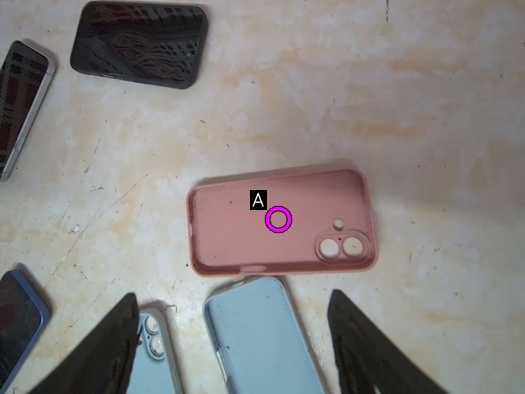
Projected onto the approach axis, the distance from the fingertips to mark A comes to 10.5 centimeters.
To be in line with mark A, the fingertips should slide 4.2 centimeters right.
